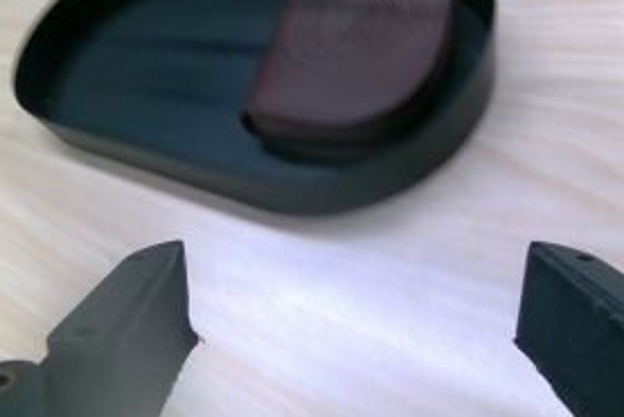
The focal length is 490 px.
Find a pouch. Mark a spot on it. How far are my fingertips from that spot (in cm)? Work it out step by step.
Where the fingertips would meet: at (348, 269), depth ≈ 11.2 cm
Pouch: at (352, 43), depth ≈ 21.5 cm
Ahead = object depth − fingertip depth = 21.5 − 11.2 = 10.3 cm
Right of the fingertips ≈ 1.0 cm
Down from the fingertips ≈ -9.3 cm
Distance = √(ahead² + right² + down²) = √(10.3² + 1.0² + (-9.3)²) = 13.9 cm
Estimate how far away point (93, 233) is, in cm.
25.4
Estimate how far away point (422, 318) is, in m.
0.179
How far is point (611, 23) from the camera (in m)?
0.210
